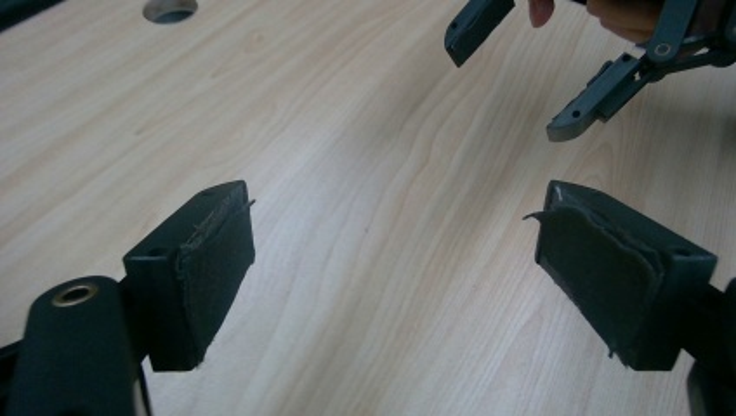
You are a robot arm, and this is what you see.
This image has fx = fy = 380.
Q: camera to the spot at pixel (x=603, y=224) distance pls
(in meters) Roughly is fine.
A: 0.08 m
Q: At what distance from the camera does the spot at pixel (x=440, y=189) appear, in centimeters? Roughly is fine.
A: 26 cm
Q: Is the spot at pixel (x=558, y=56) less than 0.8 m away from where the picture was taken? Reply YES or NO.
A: YES
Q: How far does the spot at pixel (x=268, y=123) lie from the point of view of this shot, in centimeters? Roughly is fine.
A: 29 cm
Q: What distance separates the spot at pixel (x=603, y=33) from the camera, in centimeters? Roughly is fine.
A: 36 cm
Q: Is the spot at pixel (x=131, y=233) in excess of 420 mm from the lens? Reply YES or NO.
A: NO
